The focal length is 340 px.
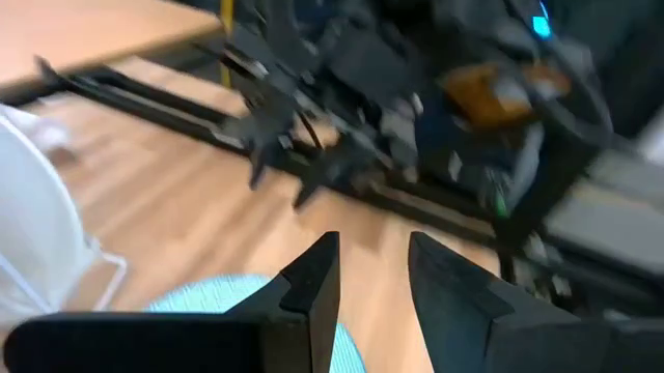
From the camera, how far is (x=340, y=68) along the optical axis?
0.761ft

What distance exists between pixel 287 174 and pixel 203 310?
258 millimetres

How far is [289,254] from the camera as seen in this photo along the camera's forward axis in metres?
0.40

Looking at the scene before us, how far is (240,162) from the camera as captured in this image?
51.9 centimetres

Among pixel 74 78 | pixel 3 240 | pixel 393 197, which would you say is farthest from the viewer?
pixel 74 78

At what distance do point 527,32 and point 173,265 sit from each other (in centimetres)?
37.9

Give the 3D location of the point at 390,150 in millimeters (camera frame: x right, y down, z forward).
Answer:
(46, -32, 278)

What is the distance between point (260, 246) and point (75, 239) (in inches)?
7.45

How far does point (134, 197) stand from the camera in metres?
0.42

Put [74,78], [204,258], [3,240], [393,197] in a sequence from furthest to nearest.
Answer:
[74,78]
[393,197]
[204,258]
[3,240]

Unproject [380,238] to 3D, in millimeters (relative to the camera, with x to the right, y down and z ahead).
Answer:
(60, 66, 447)

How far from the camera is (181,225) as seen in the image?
15.68 inches

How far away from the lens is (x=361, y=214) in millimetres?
477

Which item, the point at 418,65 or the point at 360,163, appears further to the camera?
the point at 360,163

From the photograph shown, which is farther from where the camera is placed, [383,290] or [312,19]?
[383,290]

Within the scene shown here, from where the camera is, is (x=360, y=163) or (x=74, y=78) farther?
(x=74, y=78)

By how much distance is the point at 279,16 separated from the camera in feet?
0.75

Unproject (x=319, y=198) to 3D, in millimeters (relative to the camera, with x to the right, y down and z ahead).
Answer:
(-23, 14, 488)

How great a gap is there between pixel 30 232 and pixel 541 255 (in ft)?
1.76

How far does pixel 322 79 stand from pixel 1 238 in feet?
0.76

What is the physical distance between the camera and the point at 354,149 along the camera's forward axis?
0.27 m

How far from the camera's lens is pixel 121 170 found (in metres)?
0.45

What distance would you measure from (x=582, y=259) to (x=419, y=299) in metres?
0.52
